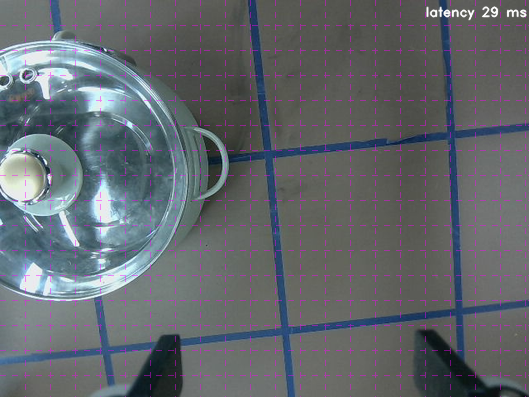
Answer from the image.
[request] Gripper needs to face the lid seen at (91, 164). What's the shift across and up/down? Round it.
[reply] Adjust 18cm left and 7cm up.
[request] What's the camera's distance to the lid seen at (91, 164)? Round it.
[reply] The camera is 36cm from the lid seen at (91, 164).
